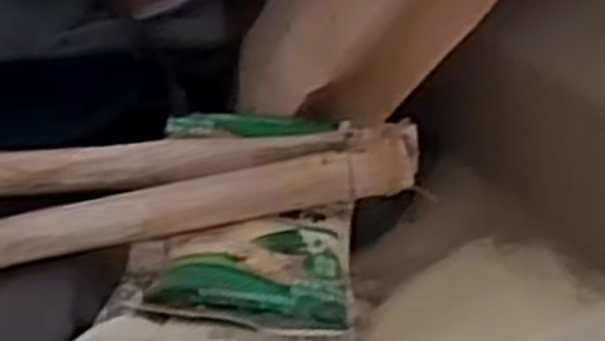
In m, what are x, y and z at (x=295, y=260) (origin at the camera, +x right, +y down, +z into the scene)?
(-0.002, 0.030, 0.353)

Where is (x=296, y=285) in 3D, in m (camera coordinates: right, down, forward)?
(-0.002, 0.037, 0.344)

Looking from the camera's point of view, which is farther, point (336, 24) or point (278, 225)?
point (336, 24)

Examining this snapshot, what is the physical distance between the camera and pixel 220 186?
0.354m

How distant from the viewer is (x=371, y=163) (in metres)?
0.363

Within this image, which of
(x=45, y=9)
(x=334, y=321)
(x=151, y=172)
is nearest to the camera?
(x=334, y=321)

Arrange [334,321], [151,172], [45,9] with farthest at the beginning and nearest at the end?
[45,9]
[151,172]
[334,321]

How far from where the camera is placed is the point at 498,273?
41.0 centimetres

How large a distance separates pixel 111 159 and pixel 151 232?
45 mm

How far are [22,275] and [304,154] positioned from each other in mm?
104

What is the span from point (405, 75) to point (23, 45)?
14.7 centimetres

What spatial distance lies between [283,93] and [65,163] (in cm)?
8.9

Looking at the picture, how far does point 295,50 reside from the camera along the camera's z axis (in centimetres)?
42.1

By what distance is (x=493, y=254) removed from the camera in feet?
1.376

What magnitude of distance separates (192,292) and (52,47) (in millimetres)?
129

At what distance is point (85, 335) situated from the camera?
331mm

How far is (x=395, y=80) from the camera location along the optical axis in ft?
1.354

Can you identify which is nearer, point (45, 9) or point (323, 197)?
point (323, 197)

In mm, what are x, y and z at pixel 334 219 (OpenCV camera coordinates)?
(11, 17, 378)

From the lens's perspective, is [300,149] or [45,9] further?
[45,9]

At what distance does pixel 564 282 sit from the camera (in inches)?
15.76

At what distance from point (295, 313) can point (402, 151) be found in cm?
6.9

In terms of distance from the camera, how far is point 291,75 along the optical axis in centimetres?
42.0
